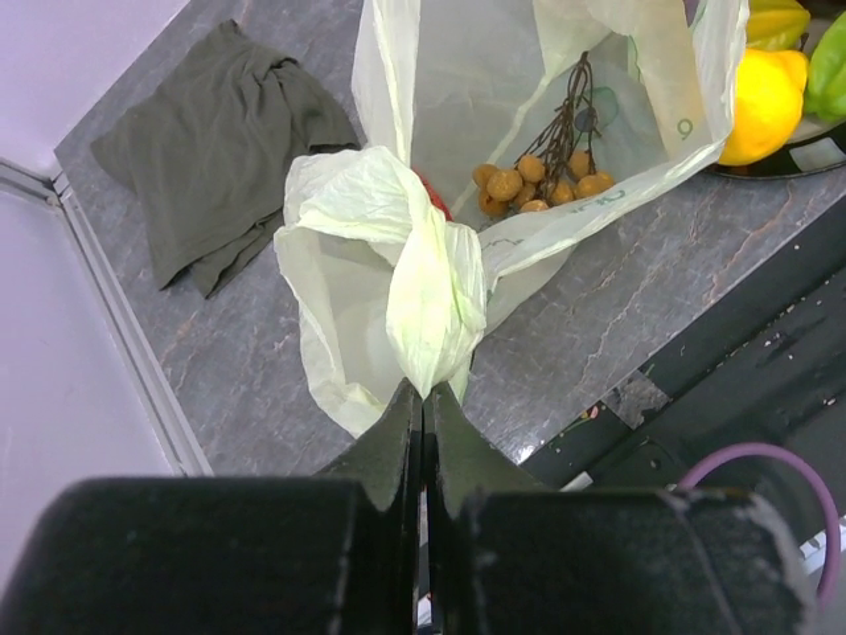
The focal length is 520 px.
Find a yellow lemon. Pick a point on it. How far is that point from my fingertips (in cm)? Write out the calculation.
Where the fingertips would meet: pixel (424, 384), depth ≈ 14.9 cm
Yellow lemon: pixel (771, 76), depth ≈ 32.9 cm
Forward = object depth - fingertip depth = 32.9 - 14.9 = 18.0 cm
Right of the fingertips ≈ 22.1 cm
Down from the fingertips ≈ -17.5 cm
Total distance = √(forward² + right² + down²) = √(18.0² + 22.1² + (-17.5)²) = 33.4 cm
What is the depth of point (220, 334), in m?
0.527
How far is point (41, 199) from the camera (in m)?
0.716
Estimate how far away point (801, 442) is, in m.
0.336
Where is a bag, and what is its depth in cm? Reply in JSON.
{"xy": [401, 287], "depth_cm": 13.7}
